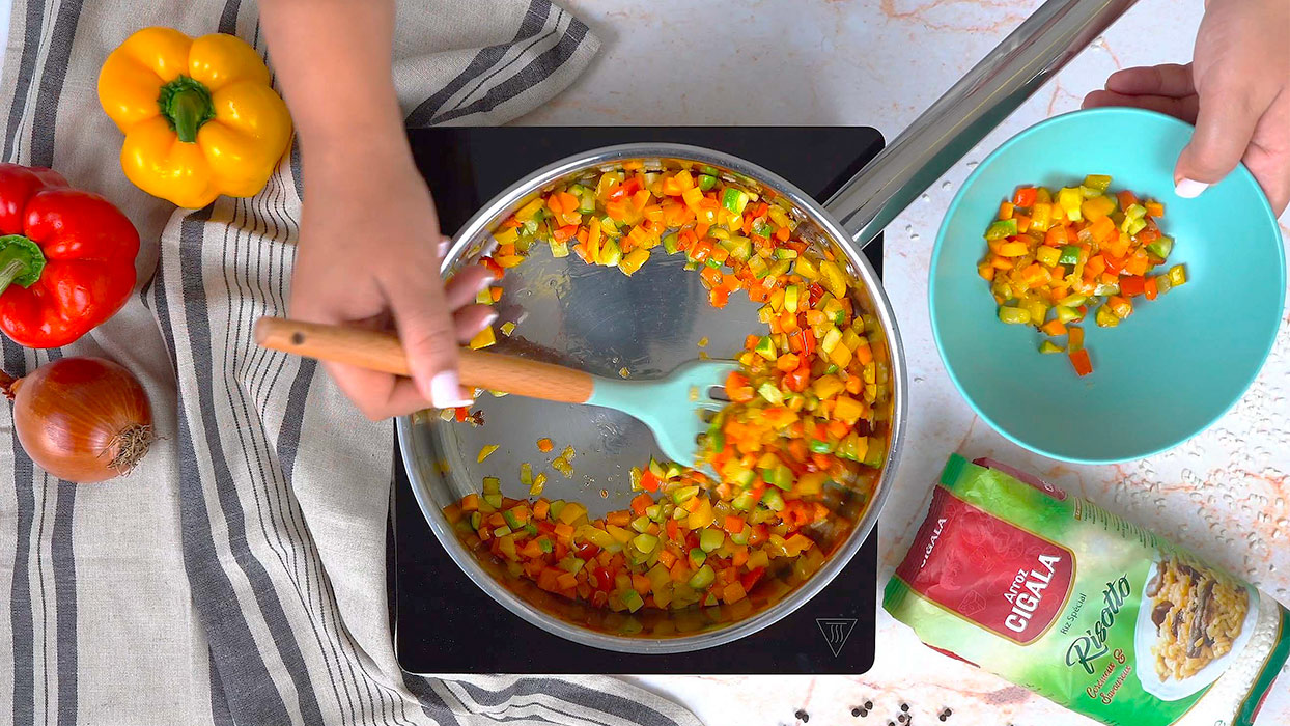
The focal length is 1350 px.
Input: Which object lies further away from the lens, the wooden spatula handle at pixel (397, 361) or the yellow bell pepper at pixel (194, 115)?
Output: The yellow bell pepper
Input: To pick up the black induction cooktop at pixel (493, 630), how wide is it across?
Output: About 27.2 centimetres
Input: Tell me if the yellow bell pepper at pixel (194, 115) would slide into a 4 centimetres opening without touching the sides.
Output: No
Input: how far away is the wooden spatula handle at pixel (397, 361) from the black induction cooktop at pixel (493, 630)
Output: About 22.0 centimetres
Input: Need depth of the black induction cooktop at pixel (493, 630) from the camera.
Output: About 75.5 centimetres
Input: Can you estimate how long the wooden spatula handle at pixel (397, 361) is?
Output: About 15.0 centimetres
